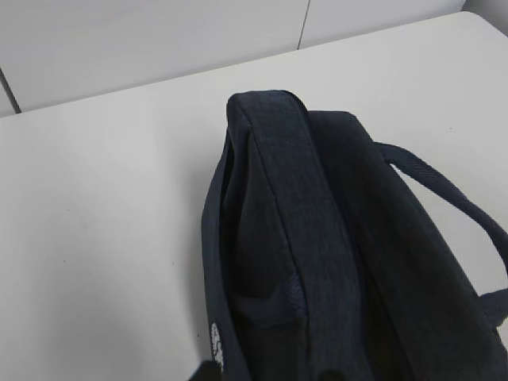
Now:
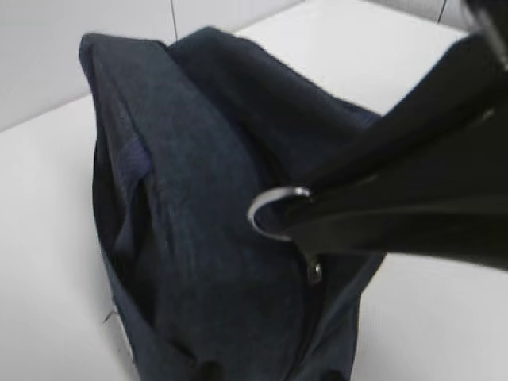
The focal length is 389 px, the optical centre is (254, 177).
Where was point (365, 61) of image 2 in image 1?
[474, 97]
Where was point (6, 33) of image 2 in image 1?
out of view
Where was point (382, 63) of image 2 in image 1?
[489, 106]
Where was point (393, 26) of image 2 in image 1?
out of view
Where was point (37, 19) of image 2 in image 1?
out of view
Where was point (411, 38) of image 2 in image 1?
out of view
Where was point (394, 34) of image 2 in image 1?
out of view
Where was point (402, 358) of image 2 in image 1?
out of view
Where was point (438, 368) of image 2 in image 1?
out of view
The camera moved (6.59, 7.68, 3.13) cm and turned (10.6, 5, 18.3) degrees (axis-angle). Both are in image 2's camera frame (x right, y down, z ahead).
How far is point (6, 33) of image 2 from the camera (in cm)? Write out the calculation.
Match in image 1: out of view, so can't triangulate
Depth ≈ 40.8 cm
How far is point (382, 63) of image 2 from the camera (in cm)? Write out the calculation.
Match in image 1: (489, 106)
Lens distortion: small
Without the rotation = (489, 106) rotated by (-10.6, -5, -18.3) degrees = (419, 120)
Parallax in y = 120 - 63 = 57 px
Pixels from centre = 120 - 177 = -57 px
Depth = (focal length * move down - pixels from centre * move ahead) / parallax = (389 * 7.68 - (-57) * 3.13) / 57 = (2987.52 - (-178.41)) / 57 = 3165.93 / 57 = 55.5 cm
